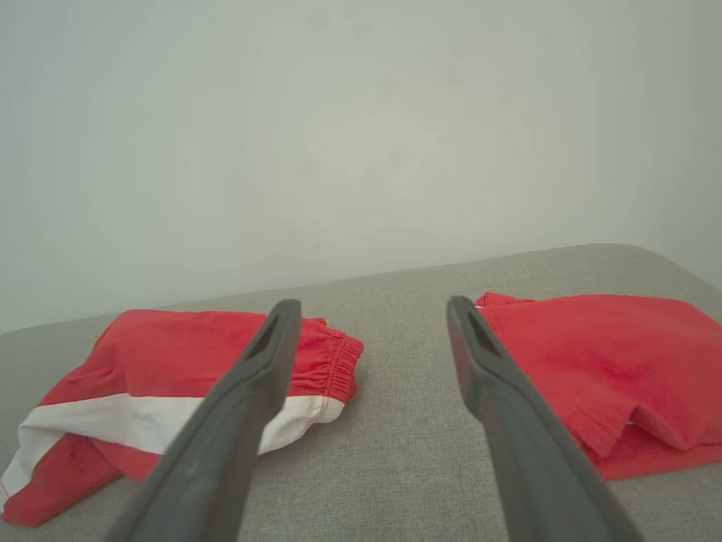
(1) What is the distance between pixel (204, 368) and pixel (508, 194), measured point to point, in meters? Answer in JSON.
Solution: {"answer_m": 0.55}
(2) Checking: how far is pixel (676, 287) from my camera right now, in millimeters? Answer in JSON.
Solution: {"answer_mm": 381}
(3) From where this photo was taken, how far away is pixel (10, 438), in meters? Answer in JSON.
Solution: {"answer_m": 0.33}
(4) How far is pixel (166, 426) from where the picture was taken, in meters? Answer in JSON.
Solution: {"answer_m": 0.23}
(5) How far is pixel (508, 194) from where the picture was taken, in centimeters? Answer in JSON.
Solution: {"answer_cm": 62}
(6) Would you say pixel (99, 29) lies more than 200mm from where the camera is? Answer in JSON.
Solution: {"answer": true}
